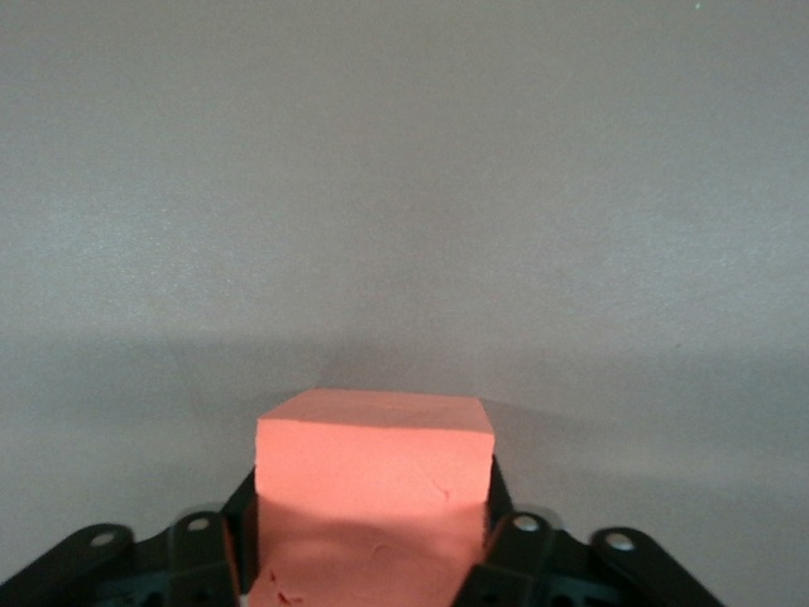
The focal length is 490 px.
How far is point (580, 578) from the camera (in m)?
0.102
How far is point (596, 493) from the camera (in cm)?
17.1
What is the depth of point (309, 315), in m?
0.181
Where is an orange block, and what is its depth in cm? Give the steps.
Position in the image: (372, 479)
Edge pixels: (259, 496), (484, 505)
Apparent size = √((484 - 259)² + (505 - 496)²) = 225 px
Real size ≈ 5.9 cm
Depth = focal length × real size / apparent size = 490 × 5.9 / 225 = 12.8 cm
